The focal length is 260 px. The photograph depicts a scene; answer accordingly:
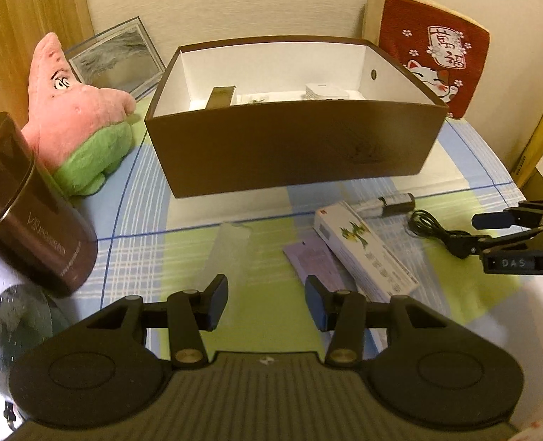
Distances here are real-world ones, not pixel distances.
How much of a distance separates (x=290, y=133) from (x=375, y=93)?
0.891 feet

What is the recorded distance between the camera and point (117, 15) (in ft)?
1.237

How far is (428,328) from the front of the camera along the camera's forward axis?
2.57 inches

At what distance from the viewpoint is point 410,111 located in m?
0.243

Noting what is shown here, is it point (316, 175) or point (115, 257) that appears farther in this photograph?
point (316, 175)

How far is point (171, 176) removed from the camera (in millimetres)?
279

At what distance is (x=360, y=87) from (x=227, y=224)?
389mm

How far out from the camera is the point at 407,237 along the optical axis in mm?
280

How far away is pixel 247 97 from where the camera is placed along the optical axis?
0.450 meters

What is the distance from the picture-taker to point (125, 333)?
0.064 meters

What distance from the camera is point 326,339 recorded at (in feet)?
0.714

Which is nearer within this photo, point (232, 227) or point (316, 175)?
point (232, 227)

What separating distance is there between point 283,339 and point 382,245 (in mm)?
127

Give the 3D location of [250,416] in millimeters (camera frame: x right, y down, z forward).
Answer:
(-4, 39, 42)

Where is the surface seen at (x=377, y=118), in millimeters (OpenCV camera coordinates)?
(112, -107, 248)

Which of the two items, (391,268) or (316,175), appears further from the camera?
(316,175)

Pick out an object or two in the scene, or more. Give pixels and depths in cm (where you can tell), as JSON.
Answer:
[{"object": "clear plastic case", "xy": [231, 250]}, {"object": "dark round canister", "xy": [33, 210]}, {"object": "brown open box", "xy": [295, 143], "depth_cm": 26.6}, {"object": "white carton", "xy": [365, 253], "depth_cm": 23.3}, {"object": "coiled black cable", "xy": [437, 228]}, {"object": "purple packet", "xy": [316, 264], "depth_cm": 24.4}]

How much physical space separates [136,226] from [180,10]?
19.26 inches
